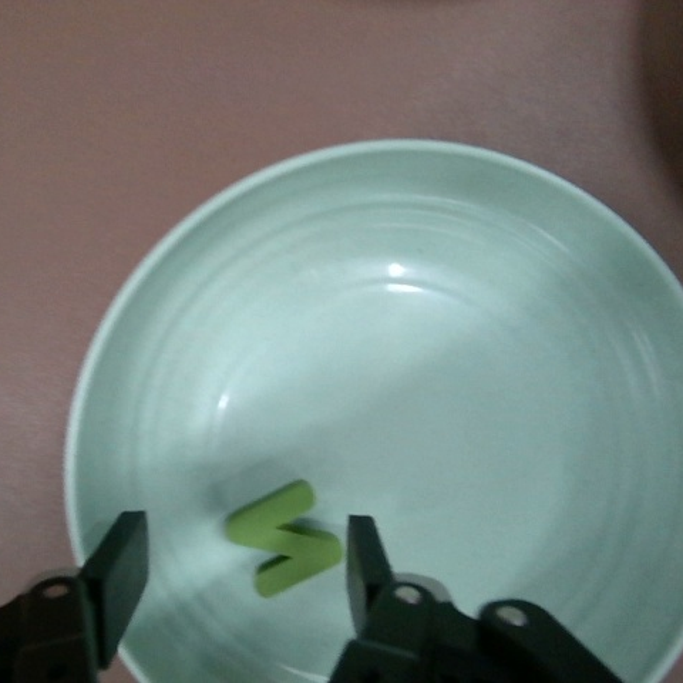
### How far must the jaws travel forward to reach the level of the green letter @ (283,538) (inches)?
About 0.6 inches

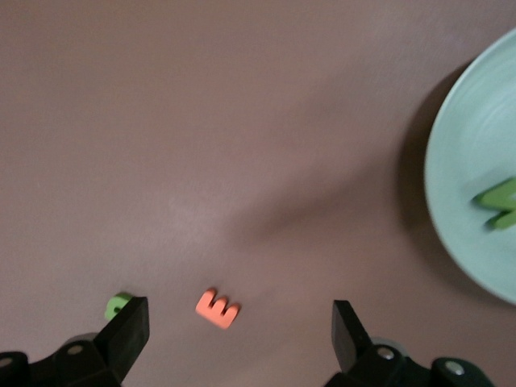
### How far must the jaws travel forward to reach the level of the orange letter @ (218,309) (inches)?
About 3.4 inches

